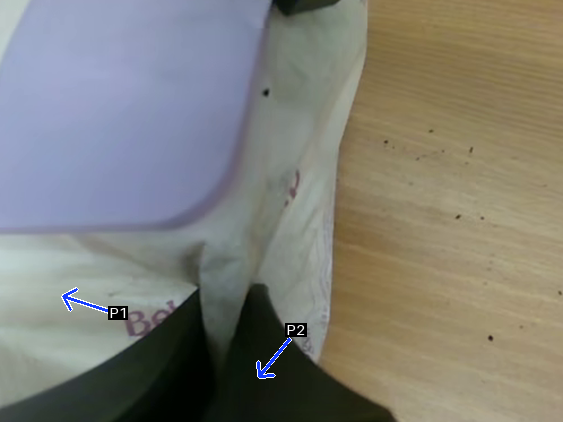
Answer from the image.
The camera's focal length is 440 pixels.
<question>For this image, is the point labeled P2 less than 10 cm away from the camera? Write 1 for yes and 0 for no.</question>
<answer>1</answer>
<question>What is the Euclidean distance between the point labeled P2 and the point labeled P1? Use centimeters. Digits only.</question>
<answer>6.7</answer>
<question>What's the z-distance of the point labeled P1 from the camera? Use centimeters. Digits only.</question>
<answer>11.4</answer>
